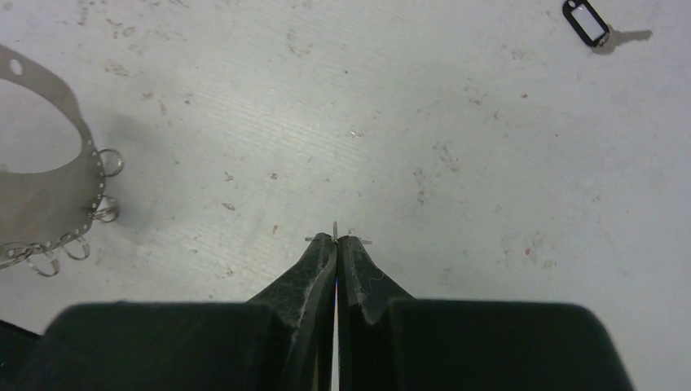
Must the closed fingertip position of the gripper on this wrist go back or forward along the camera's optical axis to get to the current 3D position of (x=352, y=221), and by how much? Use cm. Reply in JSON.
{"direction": "forward", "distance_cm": 14.4}

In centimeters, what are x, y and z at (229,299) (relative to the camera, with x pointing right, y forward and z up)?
(-9.4, 29.1, -8.6)

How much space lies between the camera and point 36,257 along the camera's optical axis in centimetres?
28.7

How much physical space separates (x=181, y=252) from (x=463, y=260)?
0.766 ft

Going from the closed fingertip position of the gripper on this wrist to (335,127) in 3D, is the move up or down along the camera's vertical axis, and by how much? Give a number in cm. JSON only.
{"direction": "up", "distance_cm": 7.4}

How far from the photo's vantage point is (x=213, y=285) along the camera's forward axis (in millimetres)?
290

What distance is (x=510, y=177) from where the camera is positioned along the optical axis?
296 mm

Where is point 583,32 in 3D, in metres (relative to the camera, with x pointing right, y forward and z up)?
(0.203, 0.294, 0.137)

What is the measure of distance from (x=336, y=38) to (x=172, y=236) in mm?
213

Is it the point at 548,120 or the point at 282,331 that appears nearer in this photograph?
the point at 282,331

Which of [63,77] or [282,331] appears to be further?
[63,77]

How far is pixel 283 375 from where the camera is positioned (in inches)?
1.73

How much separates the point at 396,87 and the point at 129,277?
0.889ft

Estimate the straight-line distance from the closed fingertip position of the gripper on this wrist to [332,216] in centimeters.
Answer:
14.3

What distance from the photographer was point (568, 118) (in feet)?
0.975

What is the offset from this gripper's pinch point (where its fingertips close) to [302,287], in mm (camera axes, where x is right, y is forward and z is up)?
(-7, -64, -4)

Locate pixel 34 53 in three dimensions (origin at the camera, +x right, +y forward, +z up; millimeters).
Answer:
(-253, 287, 116)

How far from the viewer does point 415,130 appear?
29.4 cm

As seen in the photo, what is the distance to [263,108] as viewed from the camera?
0.292 metres

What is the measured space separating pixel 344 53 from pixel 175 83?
0.141 meters

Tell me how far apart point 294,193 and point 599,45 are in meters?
0.286

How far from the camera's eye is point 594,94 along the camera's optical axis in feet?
0.976

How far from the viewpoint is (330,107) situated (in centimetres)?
29.3

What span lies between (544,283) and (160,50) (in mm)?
375
